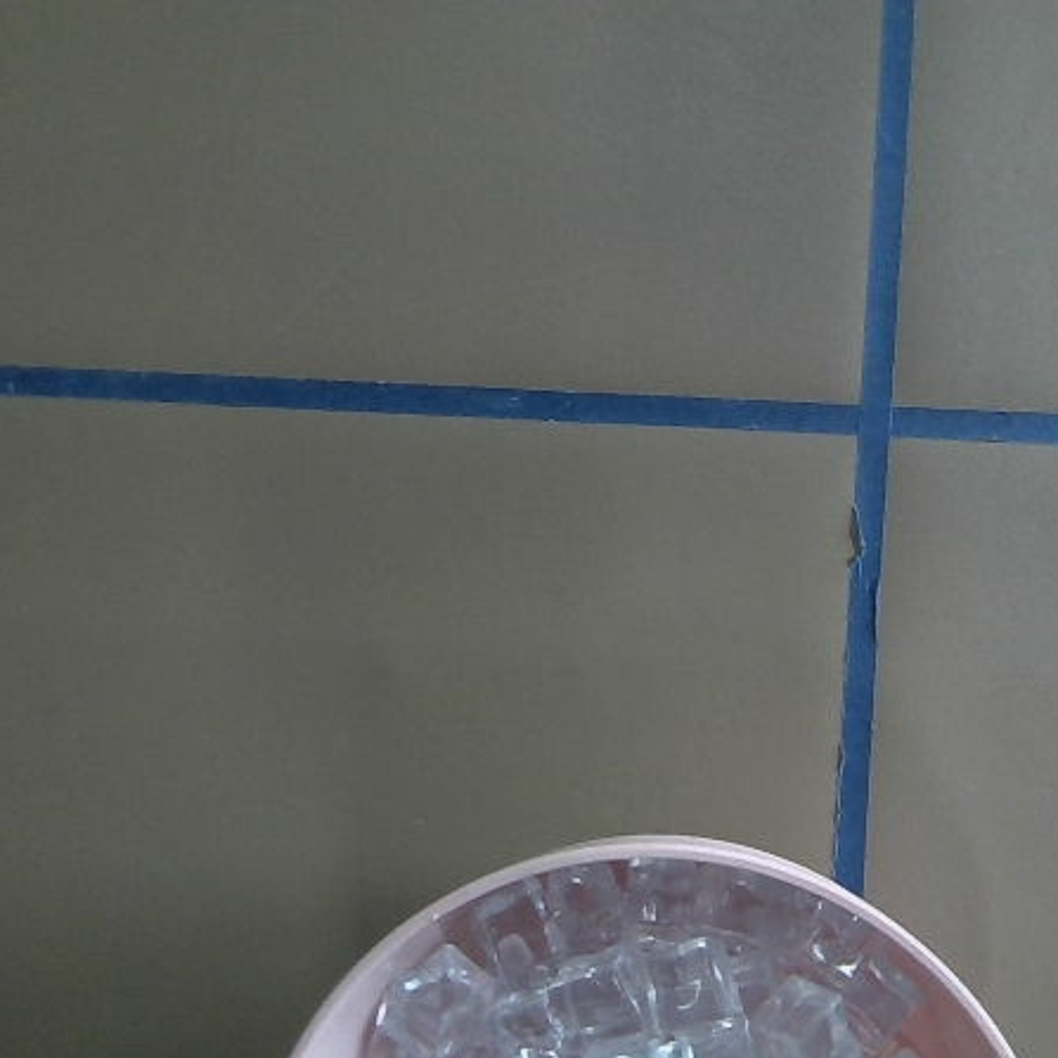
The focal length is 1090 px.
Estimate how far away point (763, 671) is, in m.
0.364
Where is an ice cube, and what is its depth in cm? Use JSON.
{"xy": [434, 1007], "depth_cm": 30.6}
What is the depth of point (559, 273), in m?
0.364
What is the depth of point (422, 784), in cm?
37.0
